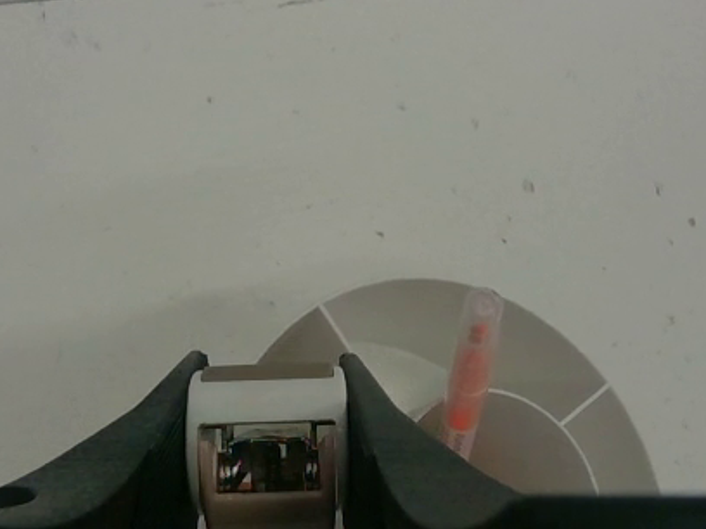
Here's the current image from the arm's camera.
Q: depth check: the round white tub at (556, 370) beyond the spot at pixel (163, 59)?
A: no
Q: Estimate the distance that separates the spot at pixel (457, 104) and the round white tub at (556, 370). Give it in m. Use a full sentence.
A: Measured point to point, the spot at pixel (457, 104) and the round white tub at (556, 370) are 0.206 metres apart.
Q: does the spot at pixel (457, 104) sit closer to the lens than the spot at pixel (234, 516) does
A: no
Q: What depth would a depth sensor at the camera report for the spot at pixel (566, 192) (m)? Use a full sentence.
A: The estimated depth of the spot at pixel (566, 192) from the camera is 0.392 metres.
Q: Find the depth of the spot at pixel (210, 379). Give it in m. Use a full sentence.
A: The spot at pixel (210, 379) has a depth from the camera of 0.118 metres.
